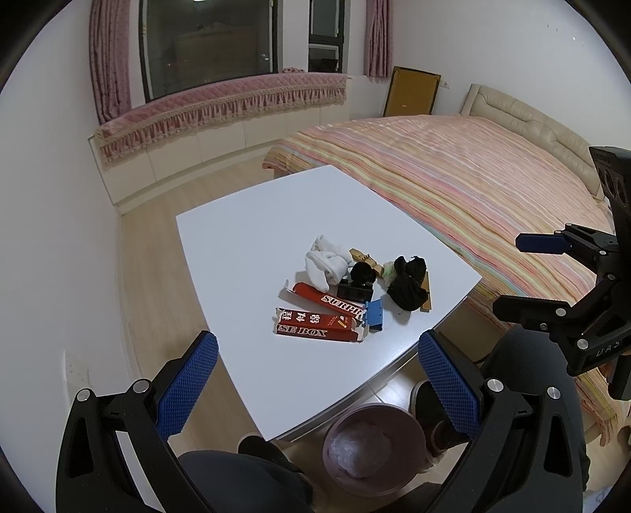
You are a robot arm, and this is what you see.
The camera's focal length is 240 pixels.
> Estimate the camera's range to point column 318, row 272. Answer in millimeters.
~274 millimeters
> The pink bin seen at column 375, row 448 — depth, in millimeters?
~504 millimeters
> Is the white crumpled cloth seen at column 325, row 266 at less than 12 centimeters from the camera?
No
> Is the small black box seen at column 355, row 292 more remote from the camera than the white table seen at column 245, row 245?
No
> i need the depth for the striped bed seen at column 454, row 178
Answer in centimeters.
~66.8 centimeters
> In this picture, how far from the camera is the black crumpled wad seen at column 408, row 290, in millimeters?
~257 millimeters
